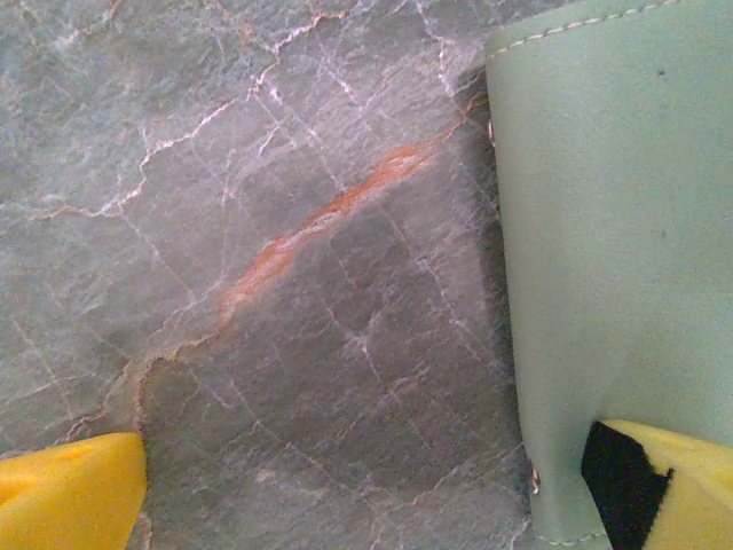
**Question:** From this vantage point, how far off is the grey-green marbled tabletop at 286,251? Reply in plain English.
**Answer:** The range from the camera to the grey-green marbled tabletop at 286,251 is 0.093 metres.

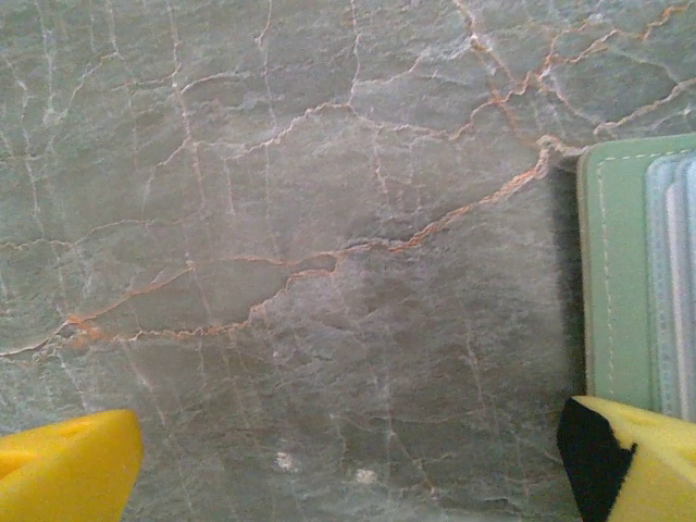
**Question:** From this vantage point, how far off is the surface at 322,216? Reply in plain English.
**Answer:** The range from the camera to the surface at 322,216 is 0.103 metres.

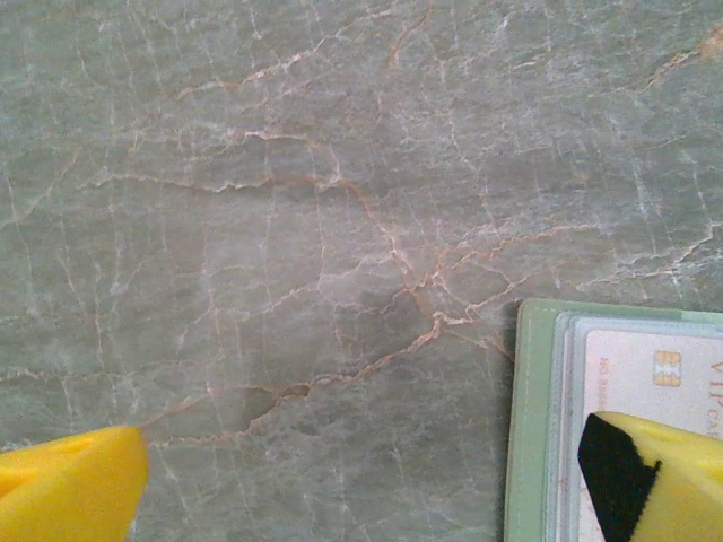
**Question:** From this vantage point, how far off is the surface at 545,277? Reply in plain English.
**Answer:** The range from the camera to the surface at 545,277 is 0.164 metres.

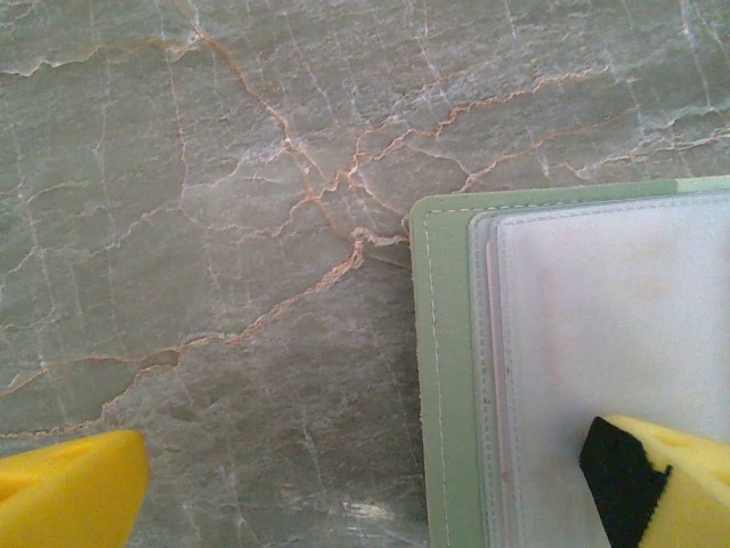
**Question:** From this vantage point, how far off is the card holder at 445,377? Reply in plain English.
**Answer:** The range from the camera to the card holder at 445,377 is 0.102 metres.

